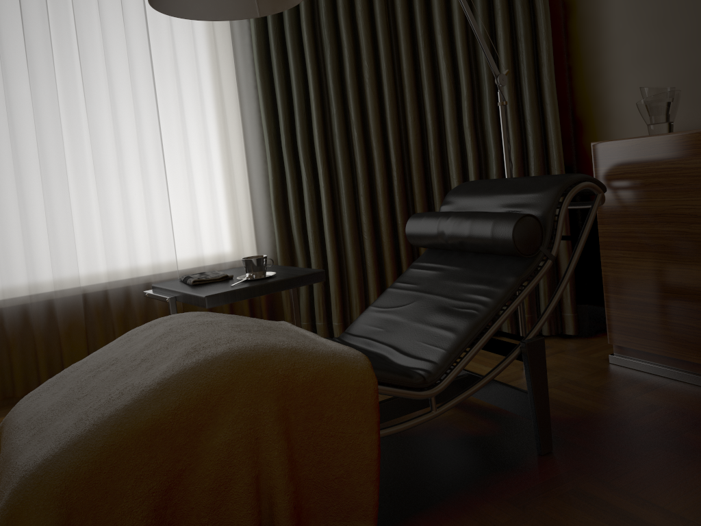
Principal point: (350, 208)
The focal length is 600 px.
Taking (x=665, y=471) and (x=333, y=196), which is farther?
(x=333, y=196)

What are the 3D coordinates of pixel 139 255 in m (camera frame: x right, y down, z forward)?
(-1.05, 0.23, 3.01)

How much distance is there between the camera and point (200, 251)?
3111 millimetres

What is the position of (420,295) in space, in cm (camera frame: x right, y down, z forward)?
(23, 29, 201)

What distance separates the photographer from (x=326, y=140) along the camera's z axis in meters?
3.15

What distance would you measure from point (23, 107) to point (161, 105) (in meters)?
0.62

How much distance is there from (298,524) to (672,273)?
62.1 inches

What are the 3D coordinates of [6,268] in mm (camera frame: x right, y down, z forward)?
(-1537, 266, 2701)

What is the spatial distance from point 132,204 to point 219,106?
0.68m

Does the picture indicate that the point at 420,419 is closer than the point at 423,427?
Yes

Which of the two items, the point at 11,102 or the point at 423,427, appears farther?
the point at 11,102

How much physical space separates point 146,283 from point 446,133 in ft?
5.51

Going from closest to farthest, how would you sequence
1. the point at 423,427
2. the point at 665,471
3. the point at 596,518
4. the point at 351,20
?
the point at 596,518, the point at 665,471, the point at 423,427, the point at 351,20

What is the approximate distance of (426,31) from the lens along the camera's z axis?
2.98 m

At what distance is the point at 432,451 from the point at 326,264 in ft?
4.84

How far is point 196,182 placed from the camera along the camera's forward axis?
314 cm

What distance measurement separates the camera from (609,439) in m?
1.81

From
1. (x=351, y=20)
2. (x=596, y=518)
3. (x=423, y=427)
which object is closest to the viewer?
(x=596, y=518)

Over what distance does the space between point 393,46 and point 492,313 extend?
1782 mm

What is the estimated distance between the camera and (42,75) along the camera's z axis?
2788mm

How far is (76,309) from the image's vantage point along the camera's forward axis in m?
2.84

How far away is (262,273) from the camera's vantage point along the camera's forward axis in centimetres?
228

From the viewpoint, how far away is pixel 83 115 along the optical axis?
2.89 meters
